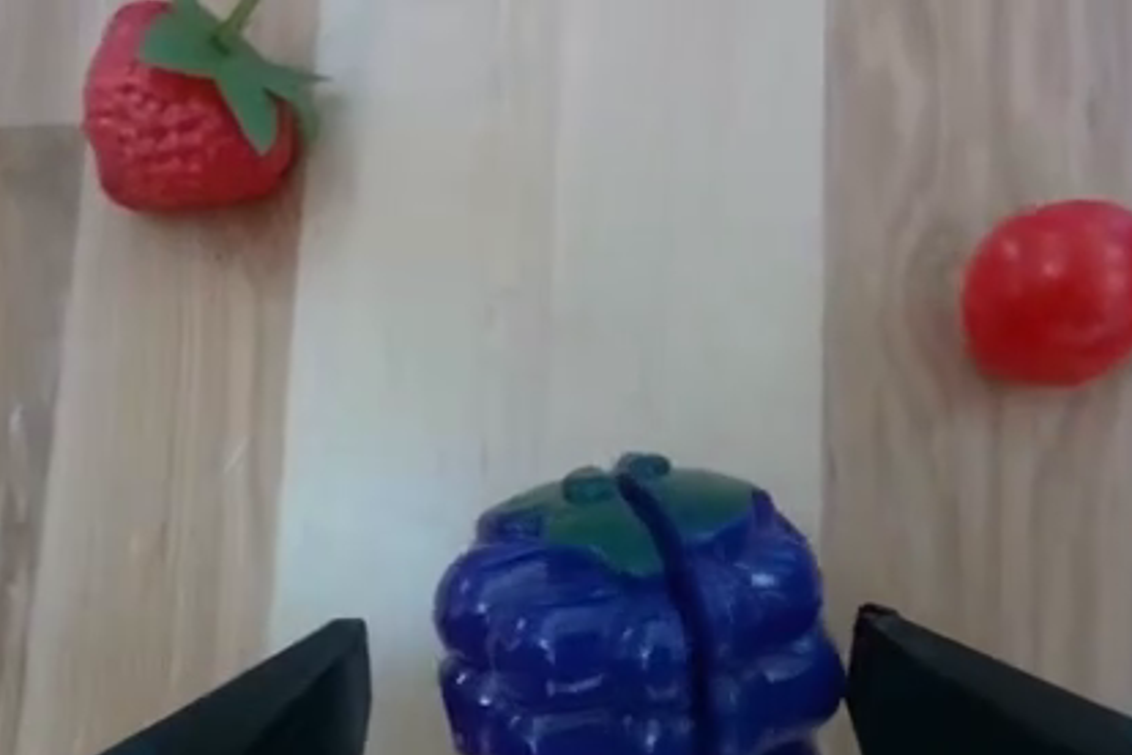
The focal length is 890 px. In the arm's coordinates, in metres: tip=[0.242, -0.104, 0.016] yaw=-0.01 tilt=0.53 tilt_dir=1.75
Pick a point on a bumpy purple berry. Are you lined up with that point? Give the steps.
Bumpy purple berry: at (635, 698)
Going straight down, the gripper lands at: (601, 653)
Gap right in the picture ≈ 0.004 m
Gap up in the picture ≈ -0.005 m
Picture right, in the arm's axes = (cos(yaw), sin(yaw)) = (cos(-0.01), sin(-0.01)) = (1.000, -0.010)
Picture up, in the arm's axes = (-sin(yaw), cos(yaw)) = (0.010, 1.000)
Move = gap right × picture right + gap up × picture up = 0.004 × (1.000, -0.010) + (-0.005) × (0.010, 1.000) = (0.004, -0.005) m
New position = tip + move = (0.242, -0.104) + (0.004, -0.005) = (0.246, -0.109) m
Length of the move = √(0.004² + (-0.005)²) = 0.006 m
Lined up (within 0.02 m)? 0.006 < 0.02, so yes
